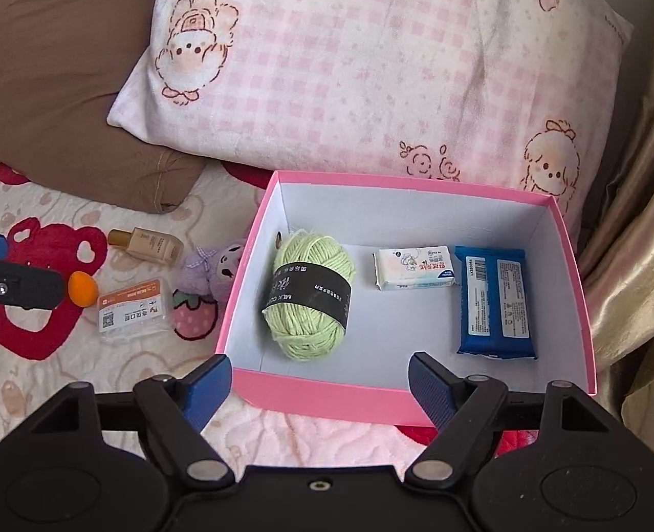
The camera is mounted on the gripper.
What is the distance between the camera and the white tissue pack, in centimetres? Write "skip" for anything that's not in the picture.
The camera is 39.1 cm from the white tissue pack.

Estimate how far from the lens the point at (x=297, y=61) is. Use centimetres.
It's roughly 39.8 cm from the lens.

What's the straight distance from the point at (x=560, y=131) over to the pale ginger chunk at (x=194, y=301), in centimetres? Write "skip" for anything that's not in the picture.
skip

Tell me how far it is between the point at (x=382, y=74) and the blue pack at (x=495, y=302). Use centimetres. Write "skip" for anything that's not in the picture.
Looks like 28.3 cm.

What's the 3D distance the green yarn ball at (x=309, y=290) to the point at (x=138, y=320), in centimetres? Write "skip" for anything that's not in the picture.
About 19.0 cm.

